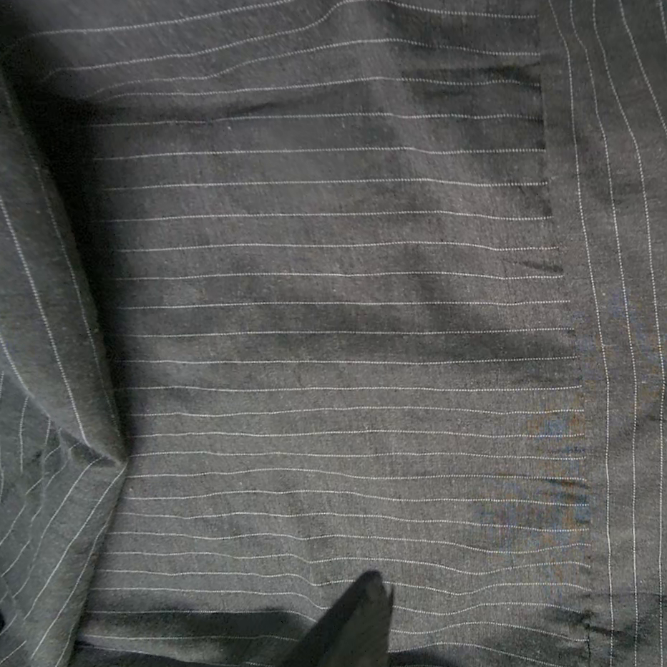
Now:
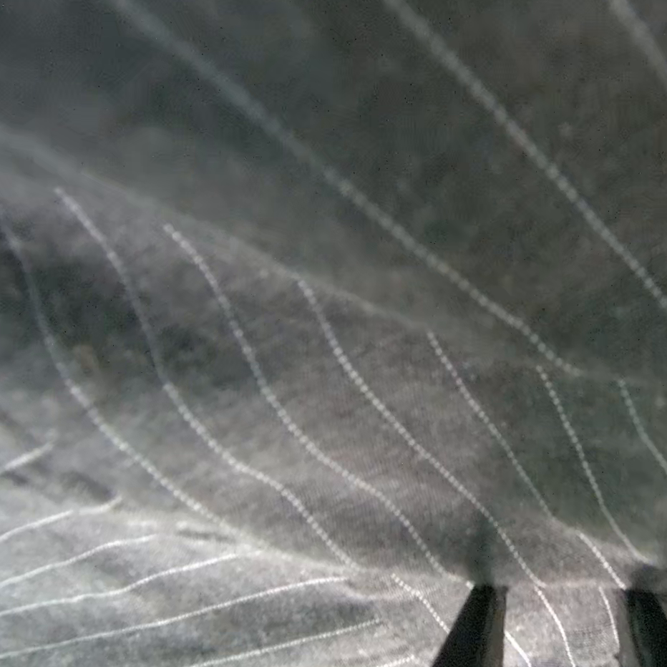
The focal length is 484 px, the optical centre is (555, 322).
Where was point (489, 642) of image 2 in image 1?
on the gripper
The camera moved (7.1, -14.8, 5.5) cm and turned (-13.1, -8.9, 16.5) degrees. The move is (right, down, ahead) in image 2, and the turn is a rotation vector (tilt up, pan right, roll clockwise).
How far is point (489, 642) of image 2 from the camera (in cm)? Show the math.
In image 1: it moves with the camera, so can't triangulate
Depth by eye: about 7.9 cm
